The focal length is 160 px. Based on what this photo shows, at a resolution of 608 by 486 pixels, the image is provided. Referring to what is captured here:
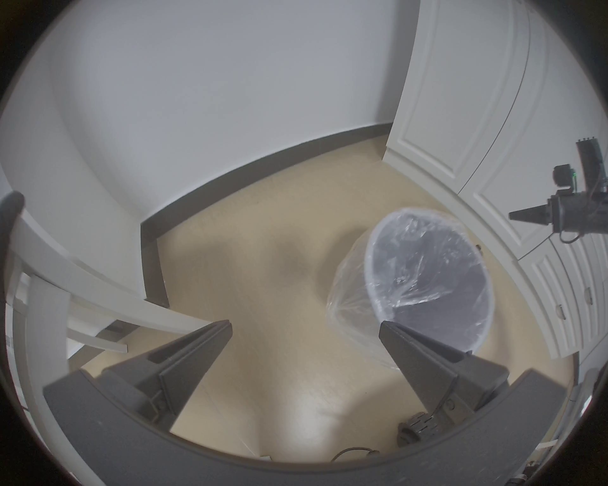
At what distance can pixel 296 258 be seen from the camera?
0.459 metres

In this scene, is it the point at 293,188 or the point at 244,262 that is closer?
the point at 244,262

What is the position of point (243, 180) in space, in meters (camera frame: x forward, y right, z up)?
(0.591, -0.230, 0.244)

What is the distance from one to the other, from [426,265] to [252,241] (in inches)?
17.97

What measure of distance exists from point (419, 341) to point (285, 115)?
26.89 inches

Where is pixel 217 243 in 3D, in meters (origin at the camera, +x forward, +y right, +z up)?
(0.482, -0.271, 0.000)

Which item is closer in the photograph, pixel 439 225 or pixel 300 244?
pixel 439 225

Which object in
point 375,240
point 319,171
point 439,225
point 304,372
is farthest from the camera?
point 319,171

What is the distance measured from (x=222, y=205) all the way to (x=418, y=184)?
86.9 cm

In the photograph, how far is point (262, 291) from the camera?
1.337 feet

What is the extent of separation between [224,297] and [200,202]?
0.362 meters

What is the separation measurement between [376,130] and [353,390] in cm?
124.6

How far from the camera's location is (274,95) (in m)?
0.416

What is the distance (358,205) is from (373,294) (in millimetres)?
466

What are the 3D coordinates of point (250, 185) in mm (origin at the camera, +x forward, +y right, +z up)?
(624, -214, 237)

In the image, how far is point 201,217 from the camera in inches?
21.15

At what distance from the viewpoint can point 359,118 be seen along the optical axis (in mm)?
706

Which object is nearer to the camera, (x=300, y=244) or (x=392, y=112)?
(x=300, y=244)

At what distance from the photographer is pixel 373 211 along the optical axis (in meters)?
0.560

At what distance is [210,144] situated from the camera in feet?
1.364

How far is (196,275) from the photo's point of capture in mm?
425

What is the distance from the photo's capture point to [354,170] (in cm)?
69.0

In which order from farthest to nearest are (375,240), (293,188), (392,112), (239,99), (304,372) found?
(392,112) > (293,188) > (239,99) > (304,372) > (375,240)
